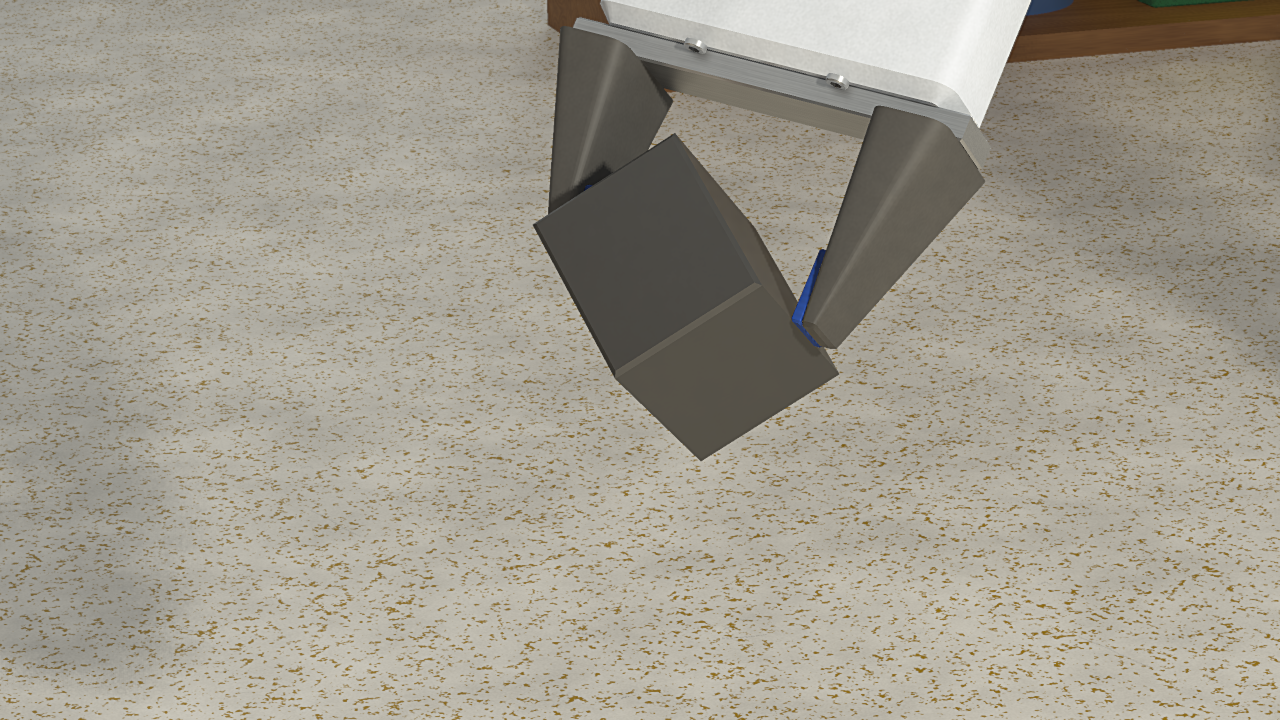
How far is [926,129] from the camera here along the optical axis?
0.702 meters

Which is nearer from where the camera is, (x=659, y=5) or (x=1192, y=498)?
(x=659, y=5)

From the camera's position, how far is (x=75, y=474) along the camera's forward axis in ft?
4.286

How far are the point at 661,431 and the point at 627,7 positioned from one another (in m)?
0.609

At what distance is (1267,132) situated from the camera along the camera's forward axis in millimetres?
1802

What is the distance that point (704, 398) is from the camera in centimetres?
71.9

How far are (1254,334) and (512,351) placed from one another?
30.9 cm

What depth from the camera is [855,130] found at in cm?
73.0

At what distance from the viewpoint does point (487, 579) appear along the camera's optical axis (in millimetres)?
1191

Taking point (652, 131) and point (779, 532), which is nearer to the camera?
point (652, 131)

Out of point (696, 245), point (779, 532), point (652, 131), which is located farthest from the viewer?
point (779, 532)

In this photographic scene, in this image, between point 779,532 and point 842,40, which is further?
point 779,532

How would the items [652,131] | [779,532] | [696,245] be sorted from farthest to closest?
[779,532]
[652,131]
[696,245]

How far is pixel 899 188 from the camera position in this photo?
2.307ft

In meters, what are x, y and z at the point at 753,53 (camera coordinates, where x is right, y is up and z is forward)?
(0.024, 0.064, 0.731)

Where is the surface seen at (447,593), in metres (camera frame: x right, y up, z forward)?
(-0.065, -0.079, 1.179)

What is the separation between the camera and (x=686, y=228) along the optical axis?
702 millimetres

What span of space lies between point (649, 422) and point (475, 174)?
417mm

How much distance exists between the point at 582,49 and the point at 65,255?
908 mm

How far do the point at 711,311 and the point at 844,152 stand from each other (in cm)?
109.1

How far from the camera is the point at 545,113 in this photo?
1874 millimetres

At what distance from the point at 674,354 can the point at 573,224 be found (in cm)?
3.6

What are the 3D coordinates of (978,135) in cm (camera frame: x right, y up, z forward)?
(6.9, 4.6, 71.5)
